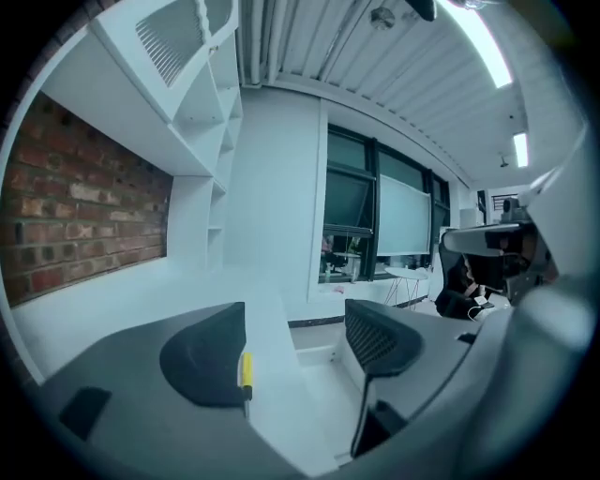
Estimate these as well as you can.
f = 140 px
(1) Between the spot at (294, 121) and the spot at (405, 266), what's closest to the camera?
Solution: spot at (294, 121)
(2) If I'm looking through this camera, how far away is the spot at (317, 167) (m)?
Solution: 1.31
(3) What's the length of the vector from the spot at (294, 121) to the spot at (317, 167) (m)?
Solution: 0.56
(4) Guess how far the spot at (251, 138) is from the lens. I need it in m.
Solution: 1.12
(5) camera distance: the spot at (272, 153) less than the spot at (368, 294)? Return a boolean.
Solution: true
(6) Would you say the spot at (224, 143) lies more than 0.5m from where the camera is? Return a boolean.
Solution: true
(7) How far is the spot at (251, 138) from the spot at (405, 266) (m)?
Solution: 2.90
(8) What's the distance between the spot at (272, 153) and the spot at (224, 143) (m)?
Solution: 0.51
